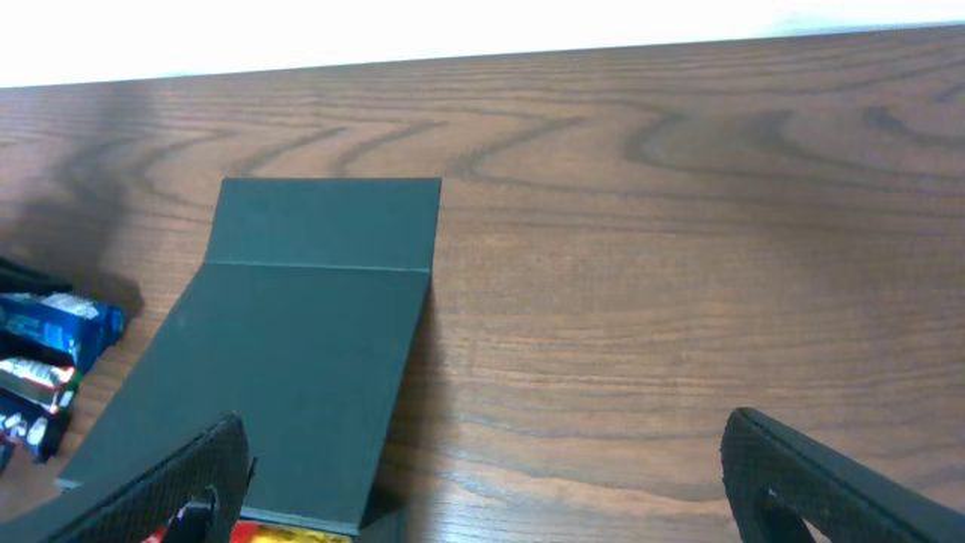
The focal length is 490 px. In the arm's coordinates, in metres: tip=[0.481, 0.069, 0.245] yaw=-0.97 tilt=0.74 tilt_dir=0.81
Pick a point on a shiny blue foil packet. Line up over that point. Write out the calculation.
Shiny blue foil packet: at (71, 323)
Where the gripper would land: (548, 426)
Offset right in the image ≈ -0.356 m
Offset up in the image ≈ 0.070 m
Image right, in the arm's axes = (cos(yaw), sin(yaw)) = (cos(-0.97), sin(-0.97)) = (0.565, -0.825)
Image up, in the arm's axes = (-sin(yaw), cos(yaw)) = (0.825, 0.565)
Move = offset right × image right + offset up × image up = -0.356 × (0.565, -0.825) + 0.070 × (0.825, 0.565) = (-0.143, 0.333) m
New position = tip + move = (0.481, 0.069) + (-0.143, 0.333) = (0.338, 0.402) m
Length of the move = √((-0.143)² + 0.333²) = 0.362 m
Lined up already (within 0.02 m)? 0.362 ≥ 0.02, so no
